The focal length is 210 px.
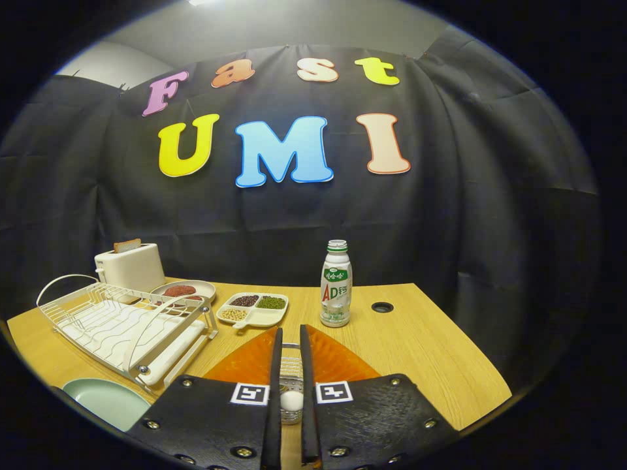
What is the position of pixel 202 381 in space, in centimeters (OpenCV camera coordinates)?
(-4.2, 6.5, 5.5)

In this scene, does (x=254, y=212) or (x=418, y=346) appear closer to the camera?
(x=418, y=346)

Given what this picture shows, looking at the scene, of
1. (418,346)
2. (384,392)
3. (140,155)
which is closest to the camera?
(384,392)

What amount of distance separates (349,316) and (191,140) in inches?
35.40

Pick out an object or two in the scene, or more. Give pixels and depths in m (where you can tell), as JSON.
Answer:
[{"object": "white toaster", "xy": [126, 265], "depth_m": 0.415}, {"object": "pale green plate", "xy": [108, 401]}, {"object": "white rounded spoon", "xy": [291, 400]}, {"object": "green-capped bottle", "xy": [336, 284], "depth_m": 0.386}, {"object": "white wire dish rack", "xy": [125, 327]}, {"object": "wooden table", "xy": [432, 352], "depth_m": 0.270}]

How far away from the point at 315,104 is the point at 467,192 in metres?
0.68

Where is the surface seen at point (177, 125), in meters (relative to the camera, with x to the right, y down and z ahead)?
(-0.574, -0.566, 0.672)

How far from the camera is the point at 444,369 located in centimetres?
21.7

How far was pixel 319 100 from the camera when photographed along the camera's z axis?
2.237 ft

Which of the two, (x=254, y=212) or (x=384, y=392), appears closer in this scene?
(x=384, y=392)

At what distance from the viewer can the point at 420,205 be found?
0.70 m

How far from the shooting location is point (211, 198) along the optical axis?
0.72 m

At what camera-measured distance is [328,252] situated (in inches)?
15.73

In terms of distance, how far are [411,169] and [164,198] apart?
967mm

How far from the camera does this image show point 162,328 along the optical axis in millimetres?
314

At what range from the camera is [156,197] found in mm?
700

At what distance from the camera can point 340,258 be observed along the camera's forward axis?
389 millimetres

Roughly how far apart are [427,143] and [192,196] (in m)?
0.94
